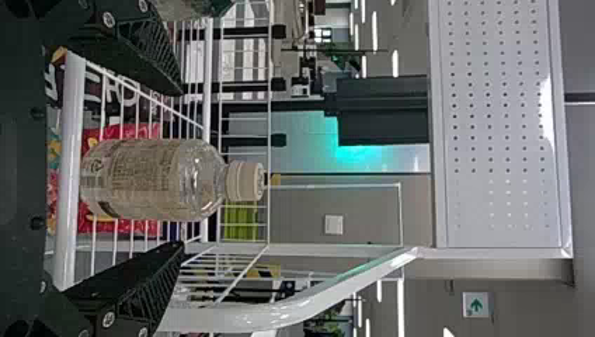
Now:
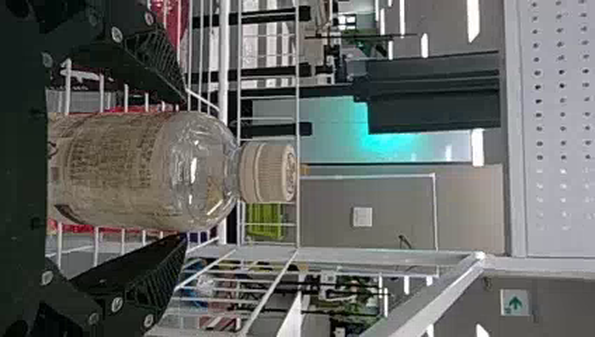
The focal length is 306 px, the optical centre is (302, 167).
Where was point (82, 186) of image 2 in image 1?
[120, 189]
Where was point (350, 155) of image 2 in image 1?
[322, 165]
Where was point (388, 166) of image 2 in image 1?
[357, 176]
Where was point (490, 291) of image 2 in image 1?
[453, 294]
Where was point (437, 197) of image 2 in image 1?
[402, 205]
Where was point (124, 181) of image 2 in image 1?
[151, 186]
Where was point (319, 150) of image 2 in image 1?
[293, 161]
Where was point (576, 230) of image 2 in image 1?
[482, 227]
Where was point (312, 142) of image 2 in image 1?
[286, 153]
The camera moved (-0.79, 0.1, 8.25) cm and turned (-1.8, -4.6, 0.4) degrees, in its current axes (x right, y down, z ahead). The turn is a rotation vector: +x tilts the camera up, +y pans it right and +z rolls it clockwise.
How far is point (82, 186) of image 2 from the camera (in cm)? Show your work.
In image 1: (120, 189)
Lens distortion: small
With the camera's turn undone = (120, 189) rotated by (1.8, 4.6, -0.4) degrees = (152, 180)
Parallax in x = 152 - 82 = 70 px
Pixels from centre = 152 - 302 = -150 px
Depth = (focal length · move right - pixels from centre · move ahead) / parallax = (306 · (-0.79) - (-150) · 8.25) / 70 = (-241.74 - (-1237.5)) / 70 = 995.76 / 70 = 14.2 cm
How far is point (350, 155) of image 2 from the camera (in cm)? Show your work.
In image 1: (322, 165)
Lens distortion: small
With the camera's turn undone = (322, 165) rotated by (1.8, 4.6, -0.4) degrees = (347, 155)
Parallax in x = 347 - 350 = -3 px, too small to triangulate
Depth by eye ≈ 209.7 cm
